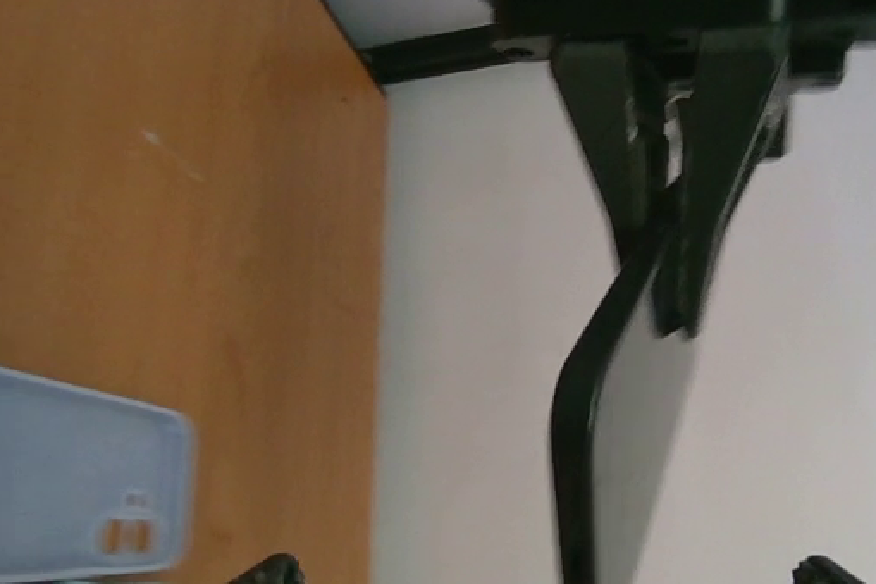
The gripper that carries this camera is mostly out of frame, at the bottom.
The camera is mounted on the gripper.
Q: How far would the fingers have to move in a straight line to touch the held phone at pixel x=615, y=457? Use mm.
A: 36mm.
